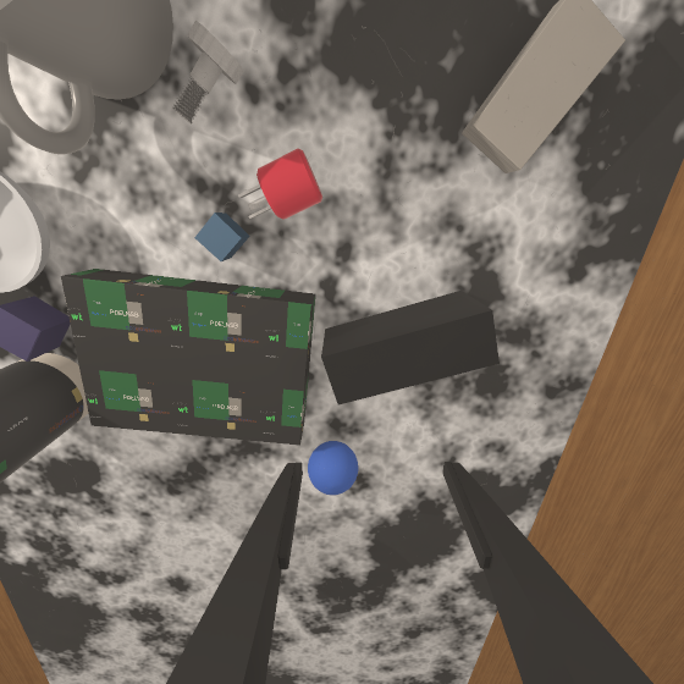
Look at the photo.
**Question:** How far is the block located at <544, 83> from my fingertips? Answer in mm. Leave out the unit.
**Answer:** 220

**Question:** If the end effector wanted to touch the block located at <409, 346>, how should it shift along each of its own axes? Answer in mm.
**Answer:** 32 right, 3 up, 100 forward

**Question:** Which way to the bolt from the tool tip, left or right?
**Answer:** left

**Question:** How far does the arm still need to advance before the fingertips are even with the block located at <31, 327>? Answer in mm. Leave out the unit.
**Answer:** 124

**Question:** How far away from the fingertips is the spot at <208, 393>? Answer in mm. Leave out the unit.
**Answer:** 168

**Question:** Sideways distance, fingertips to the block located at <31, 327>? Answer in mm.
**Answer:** 221 left

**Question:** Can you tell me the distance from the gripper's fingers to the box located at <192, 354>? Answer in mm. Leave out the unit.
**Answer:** 166

